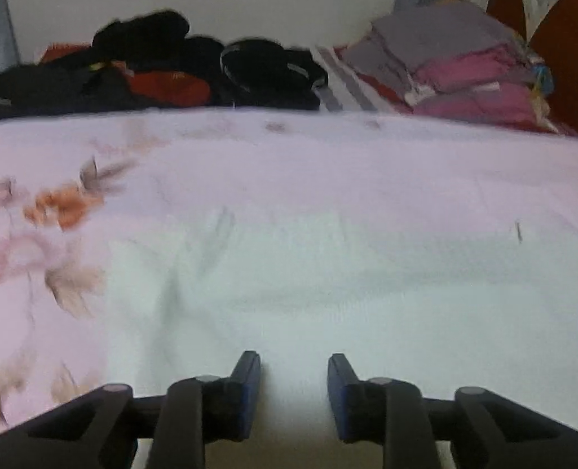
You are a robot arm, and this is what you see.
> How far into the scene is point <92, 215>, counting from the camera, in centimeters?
26.1
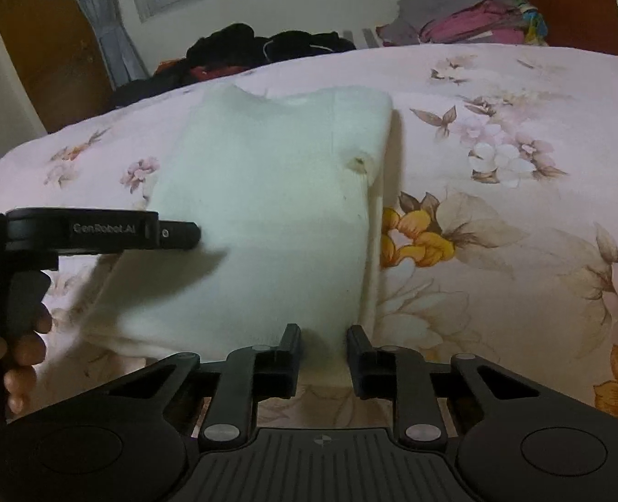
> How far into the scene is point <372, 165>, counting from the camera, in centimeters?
21.7
